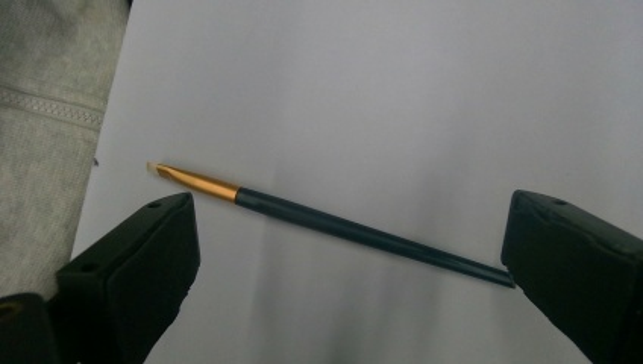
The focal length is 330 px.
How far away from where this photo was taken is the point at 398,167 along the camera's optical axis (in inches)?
5.21

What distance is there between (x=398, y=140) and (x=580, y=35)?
83 millimetres

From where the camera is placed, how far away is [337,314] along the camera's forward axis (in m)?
0.129

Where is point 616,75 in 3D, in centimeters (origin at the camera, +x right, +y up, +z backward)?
(11.5, 4.2, -12.8)

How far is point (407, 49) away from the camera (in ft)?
0.450

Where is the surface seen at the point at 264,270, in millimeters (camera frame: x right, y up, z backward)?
(-23, -36, -133)

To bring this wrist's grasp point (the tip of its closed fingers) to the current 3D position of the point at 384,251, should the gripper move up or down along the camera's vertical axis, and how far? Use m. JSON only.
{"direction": "down", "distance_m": 0.021}

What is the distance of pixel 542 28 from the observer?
133 mm

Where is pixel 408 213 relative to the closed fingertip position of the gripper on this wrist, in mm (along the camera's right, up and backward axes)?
(26, -6, -18)

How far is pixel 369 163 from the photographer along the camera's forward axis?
0.134 metres

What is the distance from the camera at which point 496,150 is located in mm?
129

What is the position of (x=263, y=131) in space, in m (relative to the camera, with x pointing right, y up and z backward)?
(-0.024, 0.021, -0.139)

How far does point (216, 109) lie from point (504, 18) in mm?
126

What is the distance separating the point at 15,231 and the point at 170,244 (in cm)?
17.6

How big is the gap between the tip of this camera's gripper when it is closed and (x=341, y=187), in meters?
0.022

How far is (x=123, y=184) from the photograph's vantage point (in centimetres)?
14.3

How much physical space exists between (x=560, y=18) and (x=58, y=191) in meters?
0.269

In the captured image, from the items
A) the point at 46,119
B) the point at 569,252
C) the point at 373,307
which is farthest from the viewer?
the point at 46,119

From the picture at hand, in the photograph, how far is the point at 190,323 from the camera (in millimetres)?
134

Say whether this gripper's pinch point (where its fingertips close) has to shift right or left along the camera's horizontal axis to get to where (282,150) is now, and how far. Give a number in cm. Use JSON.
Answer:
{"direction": "left", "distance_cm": 2.5}

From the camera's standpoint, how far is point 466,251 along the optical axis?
127 millimetres

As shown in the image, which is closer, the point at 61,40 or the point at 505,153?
the point at 505,153

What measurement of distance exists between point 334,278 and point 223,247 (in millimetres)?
47

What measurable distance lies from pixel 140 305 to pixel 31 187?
0.181m

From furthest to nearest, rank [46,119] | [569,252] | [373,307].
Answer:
1. [46,119]
2. [373,307]
3. [569,252]

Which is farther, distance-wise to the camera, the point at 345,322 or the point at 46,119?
the point at 46,119

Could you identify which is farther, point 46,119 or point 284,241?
point 46,119
